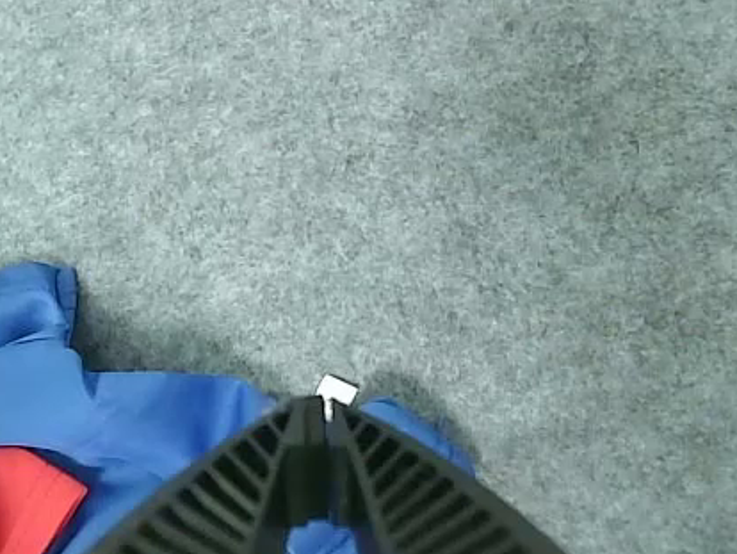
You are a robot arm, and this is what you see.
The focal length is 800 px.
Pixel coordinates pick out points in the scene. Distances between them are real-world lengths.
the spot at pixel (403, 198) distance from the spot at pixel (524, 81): 2.4 in
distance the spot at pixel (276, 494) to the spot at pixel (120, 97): 9.3 in
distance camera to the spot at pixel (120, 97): 12.3 in
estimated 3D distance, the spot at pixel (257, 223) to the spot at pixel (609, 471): 6.0 in
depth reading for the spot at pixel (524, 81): 11.4 in
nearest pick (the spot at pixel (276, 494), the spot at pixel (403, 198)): the spot at pixel (276, 494)
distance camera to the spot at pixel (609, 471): 10.7 in
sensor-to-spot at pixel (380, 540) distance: 3.8 in
